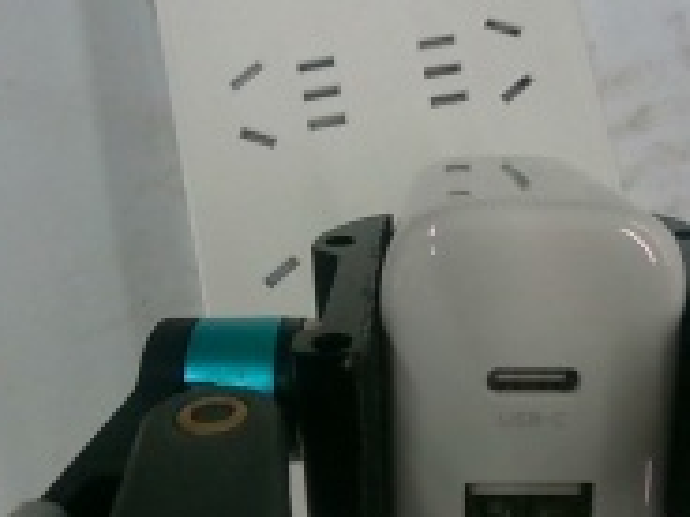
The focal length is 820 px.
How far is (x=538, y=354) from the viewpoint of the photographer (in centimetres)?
9.0

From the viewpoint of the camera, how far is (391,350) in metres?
0.094

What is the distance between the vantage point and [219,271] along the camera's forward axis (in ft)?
0.543

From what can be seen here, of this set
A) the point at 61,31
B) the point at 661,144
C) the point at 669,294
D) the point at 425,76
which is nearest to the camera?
the point at 669,294

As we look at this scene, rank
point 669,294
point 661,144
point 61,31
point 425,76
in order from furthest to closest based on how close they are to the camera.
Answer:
point 61,31 > point 661,144 > point 425,76 > point 669,294

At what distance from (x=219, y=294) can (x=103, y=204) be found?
5.4 centimetres

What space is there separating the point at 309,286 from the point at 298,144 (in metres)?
0.030

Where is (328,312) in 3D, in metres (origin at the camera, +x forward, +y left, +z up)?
(0.091, 0.002, -0.006)

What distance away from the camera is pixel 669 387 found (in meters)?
0.090

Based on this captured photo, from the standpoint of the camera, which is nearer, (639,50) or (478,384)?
(478,384)

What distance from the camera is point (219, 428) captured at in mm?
75

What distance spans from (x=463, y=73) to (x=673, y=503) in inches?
4.10

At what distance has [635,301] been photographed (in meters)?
0.088

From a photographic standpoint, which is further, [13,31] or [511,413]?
[13,31]

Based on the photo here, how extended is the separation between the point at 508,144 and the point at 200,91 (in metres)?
0.064

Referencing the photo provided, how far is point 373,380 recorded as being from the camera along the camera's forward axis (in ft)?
0.296

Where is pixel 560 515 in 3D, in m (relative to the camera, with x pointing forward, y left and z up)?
(0.093, -0.026, -0.031)

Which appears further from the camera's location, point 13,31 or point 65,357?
point 13,31

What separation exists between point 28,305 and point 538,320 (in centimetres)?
14.5

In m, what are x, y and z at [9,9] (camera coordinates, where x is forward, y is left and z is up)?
(0.217, 0.081, 0.061)

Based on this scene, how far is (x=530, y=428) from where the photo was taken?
92 millimetres

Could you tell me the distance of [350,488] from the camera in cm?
8.5
